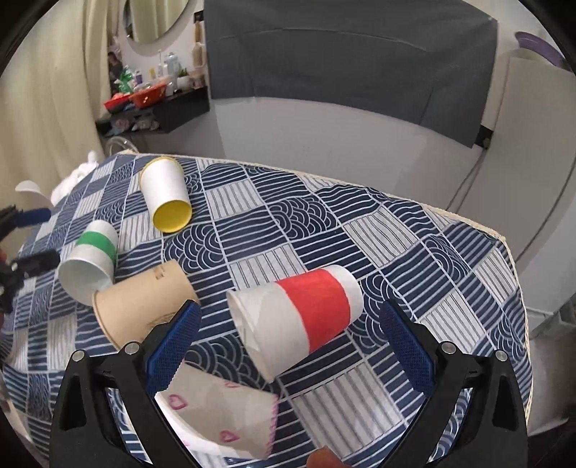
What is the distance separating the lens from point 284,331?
124 mm

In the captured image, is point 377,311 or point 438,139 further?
point 438,139

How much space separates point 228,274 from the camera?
22.5cm

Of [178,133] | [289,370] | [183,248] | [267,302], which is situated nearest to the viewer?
[267,302]

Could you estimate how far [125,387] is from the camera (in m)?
0.04

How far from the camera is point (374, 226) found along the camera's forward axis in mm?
271

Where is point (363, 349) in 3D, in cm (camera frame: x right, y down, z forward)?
(6.8, 9.7, 17.3)

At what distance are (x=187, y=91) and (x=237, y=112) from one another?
26.3cm

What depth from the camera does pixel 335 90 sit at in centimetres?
66.6

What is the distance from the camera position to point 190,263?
0.23m

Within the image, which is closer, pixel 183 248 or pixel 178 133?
pixel 183 248

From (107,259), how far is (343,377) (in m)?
0.26

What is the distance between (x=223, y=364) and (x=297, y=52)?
908 millimetres

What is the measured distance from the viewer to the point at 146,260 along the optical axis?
23.1 cm

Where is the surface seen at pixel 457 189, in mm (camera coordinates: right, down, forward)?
(738, -219, 727)

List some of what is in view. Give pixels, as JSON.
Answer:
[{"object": "heart-print cup", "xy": [220, 421]}, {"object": "red-band cup", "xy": [295, 320]}]

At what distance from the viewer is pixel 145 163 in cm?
38.9

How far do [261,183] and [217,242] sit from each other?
5.01 inches
